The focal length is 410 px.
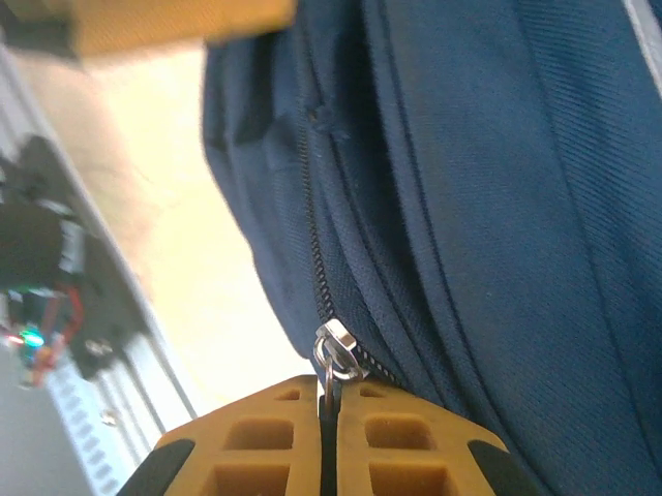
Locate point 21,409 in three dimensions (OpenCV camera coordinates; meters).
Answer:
(-0.259, 0.138, 0.340)

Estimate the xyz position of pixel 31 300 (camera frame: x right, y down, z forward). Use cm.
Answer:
(-23.4, 4.3, 31.8)

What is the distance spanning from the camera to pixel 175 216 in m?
0.27

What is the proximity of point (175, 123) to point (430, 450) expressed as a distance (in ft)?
0.86

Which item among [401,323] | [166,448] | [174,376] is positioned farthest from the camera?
[174,376]

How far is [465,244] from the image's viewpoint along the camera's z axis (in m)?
0.08

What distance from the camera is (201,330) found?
0.830 feet

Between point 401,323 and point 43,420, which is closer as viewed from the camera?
point 401,323

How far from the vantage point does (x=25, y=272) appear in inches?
10.52

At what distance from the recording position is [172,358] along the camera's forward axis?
0.26m

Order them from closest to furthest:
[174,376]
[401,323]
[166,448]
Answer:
[166,448], [401,323], [174,376]

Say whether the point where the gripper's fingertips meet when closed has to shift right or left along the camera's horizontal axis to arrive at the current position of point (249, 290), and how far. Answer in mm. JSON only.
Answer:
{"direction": "left", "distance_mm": 46}

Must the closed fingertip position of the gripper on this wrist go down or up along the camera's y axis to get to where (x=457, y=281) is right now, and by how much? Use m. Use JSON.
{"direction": "up", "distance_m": 0.027}

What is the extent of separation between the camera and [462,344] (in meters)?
0.08

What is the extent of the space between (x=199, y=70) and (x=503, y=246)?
0.25 meters

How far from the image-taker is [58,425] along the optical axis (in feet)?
1.04

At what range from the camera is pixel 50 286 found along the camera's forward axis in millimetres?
290

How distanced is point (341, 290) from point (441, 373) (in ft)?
0.08

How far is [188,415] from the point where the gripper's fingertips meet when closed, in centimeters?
19.9

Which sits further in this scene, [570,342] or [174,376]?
[174,376]

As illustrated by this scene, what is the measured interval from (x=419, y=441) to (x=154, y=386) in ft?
0.81

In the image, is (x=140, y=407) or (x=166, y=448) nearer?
(x=166, y=448)

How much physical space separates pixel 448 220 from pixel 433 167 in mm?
10

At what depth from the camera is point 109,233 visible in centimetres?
29.6

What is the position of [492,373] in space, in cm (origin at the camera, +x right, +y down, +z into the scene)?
(3.1, 2.4, 7.7)

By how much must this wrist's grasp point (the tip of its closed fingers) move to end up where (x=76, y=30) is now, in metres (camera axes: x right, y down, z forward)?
(-0.062, -0.086, 0.005)

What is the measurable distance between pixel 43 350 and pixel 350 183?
0.33 metres
